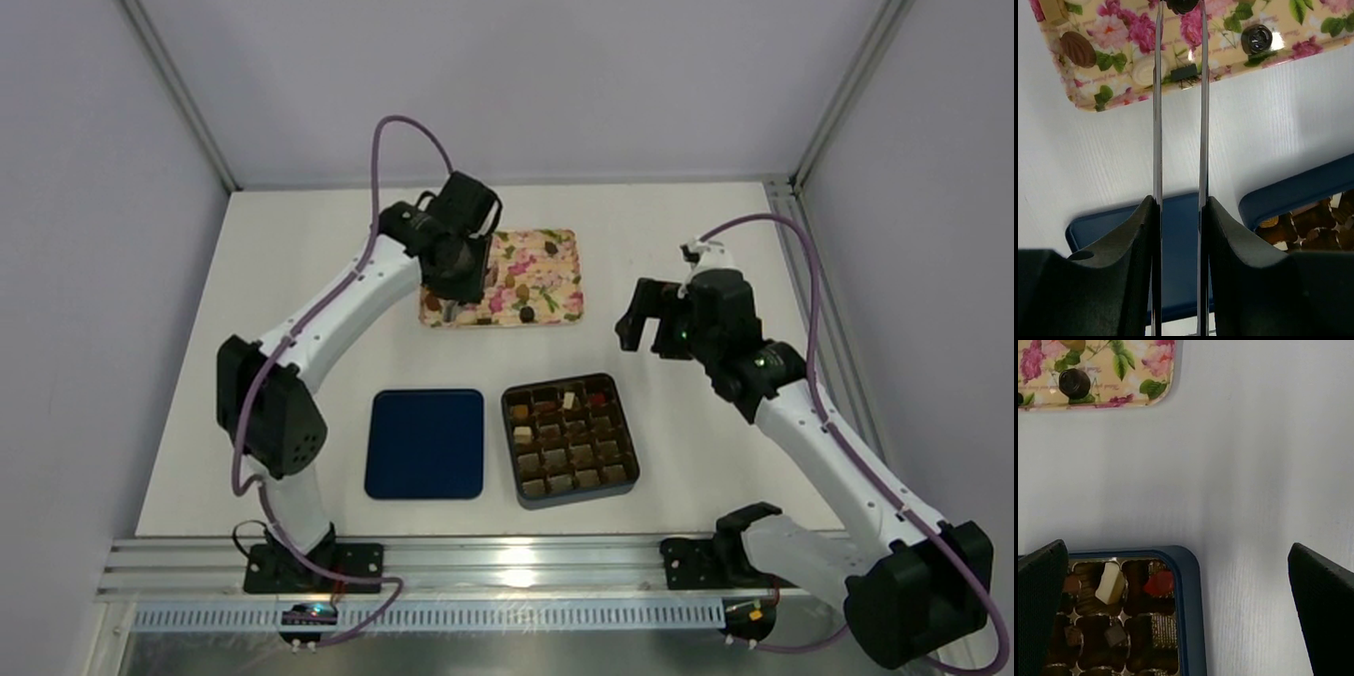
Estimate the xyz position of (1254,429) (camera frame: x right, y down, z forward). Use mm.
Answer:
(57, -65, 304)

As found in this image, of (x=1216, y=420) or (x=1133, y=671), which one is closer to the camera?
(x=1133, y=671)

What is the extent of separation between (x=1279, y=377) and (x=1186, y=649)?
22.4 cm

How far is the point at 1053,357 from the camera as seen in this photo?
0.358m

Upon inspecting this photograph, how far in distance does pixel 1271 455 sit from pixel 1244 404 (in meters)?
0.050

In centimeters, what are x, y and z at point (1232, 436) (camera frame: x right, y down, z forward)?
(3.9, -6.0, 30.9)

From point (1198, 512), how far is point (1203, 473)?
1.34 inches

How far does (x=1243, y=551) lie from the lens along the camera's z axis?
0.304 m

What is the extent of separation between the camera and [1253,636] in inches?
11.79

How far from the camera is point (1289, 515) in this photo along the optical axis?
0.294 meters

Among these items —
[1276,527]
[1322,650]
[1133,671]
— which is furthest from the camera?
[1276,527]

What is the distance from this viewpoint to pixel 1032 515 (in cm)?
36.4

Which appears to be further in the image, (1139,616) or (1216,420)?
(1216,420)

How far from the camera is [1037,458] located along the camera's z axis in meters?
0.365

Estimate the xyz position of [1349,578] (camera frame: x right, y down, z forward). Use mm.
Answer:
(47, 20, 105)

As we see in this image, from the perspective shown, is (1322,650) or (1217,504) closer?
(1322,650)

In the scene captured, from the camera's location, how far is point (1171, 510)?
1.059ft

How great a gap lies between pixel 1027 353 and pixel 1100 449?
132 mm

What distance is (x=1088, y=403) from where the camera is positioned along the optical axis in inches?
13.56

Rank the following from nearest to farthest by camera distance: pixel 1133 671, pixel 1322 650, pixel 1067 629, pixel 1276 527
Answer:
pixel 1322 650, pixel 1133 671, pixel 1276 527, pixel 1067 629

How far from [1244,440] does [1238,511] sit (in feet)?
0.195

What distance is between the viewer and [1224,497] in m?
0.310

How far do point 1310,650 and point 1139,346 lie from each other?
29.8 centimetres
